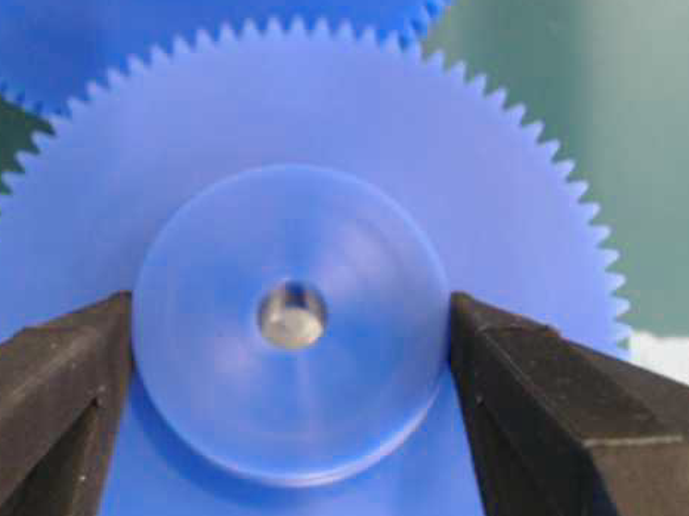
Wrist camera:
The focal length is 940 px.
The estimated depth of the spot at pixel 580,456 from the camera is 100 mm.
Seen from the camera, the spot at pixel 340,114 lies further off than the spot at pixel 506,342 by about 27 mm.
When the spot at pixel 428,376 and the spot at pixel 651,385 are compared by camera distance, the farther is the spot at pixel 428,376.
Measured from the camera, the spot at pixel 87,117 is 160 mm away.
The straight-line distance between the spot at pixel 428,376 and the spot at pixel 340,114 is 47 mm.
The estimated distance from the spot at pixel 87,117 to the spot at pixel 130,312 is 34 mm.
